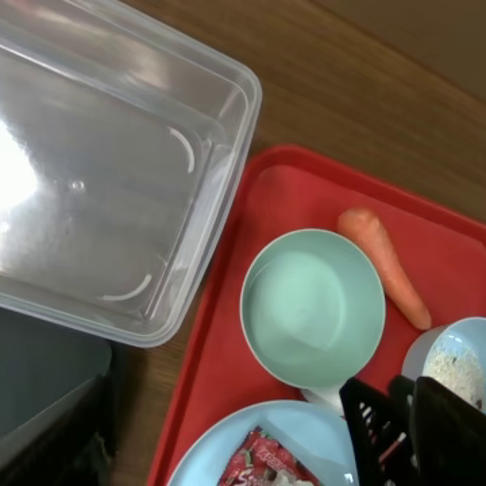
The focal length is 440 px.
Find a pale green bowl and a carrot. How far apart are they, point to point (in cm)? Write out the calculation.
Pale green bowl: pixel (312, 303), depth ≈ 37.8 cm
Carrot: pixel (361, 227), depth ≈ 36.8 cm
Difference across the image ≈ 7.6 cm
Depth difference = 37.8 − 36.8 = 1.0 cm
Distance = √(difference across the image² + depth difference²) = √(7.6² + 1.0²) = 7.7 cm
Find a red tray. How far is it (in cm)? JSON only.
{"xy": [300, 188], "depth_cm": 39.2}
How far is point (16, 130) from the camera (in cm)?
32.6
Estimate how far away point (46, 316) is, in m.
0.229
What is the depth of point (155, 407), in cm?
33.3
